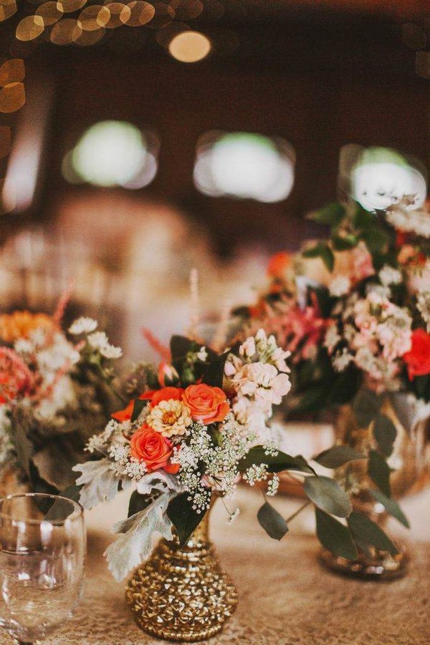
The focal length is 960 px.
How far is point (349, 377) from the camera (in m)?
1.104
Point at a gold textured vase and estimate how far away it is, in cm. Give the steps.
Location: (183, 590)
Edges: (158, 636), (208, 512)
Size in the image = sqrt((208 - 158)^2 + (636 - 512)^2) = 134 px
Actual size: about 12.5 cm
Depth = focal length * actual size / size in the image = 960 * 12.5 / 134 = 89.6 cm
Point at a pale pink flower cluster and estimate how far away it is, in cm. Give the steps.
Location: (257, 379)
Edges: (252, 430), (264, 331)
Size in the image = sqrt((264 - 252)^2 + (430 - 331)^2) = 100 px
Actual size: about 9.2 cm
Depth = focal length * actual size / size in the image = 960 * 9.2 / 100 = 88.3 cm
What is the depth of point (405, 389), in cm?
110.0
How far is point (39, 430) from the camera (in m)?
1.011
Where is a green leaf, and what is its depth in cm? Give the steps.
Location: (274, 461)
Edges: (241, 459), (312, 468)
Size in the image = sqrt((312 - 241)^2 + (468 - 459)^2) = 72 px
Actual size: about 6.6 cm
Depth = focal length * actual size / size in the image = 960 * 6.6 / 72 = 88.0 cm
